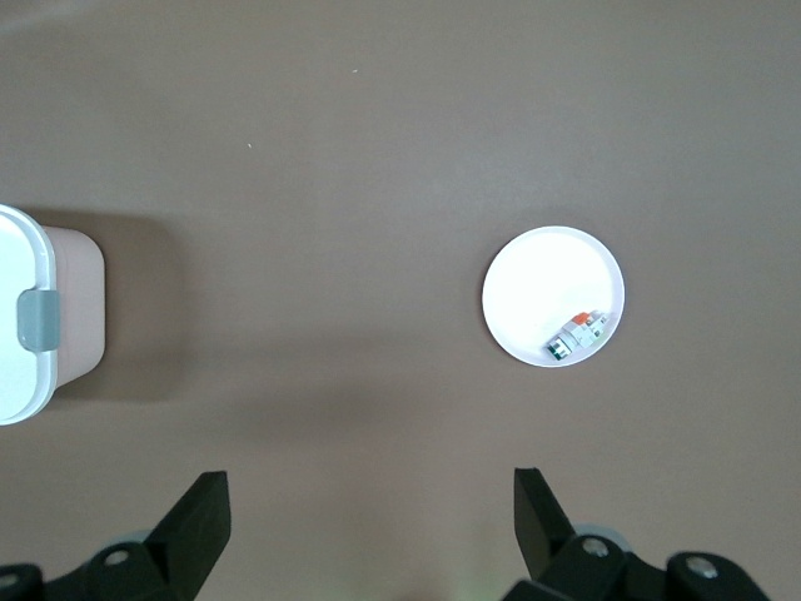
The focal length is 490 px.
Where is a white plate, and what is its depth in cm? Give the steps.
Position in the image: (555, 274)
Endpoints: (483, 296), (623, 296)
Size in the image = 623 - 483 = 140 px
Physical size: about 18.5 cm
Distance from the camera = focal length * physical size / size in the image = 490 * 18.5 / 140 = 64.8 cm
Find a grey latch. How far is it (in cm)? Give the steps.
Position in the image: (38, 307)
Endpoints: (39, 291), (39, 351)
Size in the image = 351 - 291 = 60 px
Physical size: about 6.3 cm
Distance from the camera = focal length * physical size / size in the image = 490 * 6.3 / 60 = 51.5 cm
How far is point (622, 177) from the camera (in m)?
0.631
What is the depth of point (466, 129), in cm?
62.7
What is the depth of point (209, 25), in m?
0.617
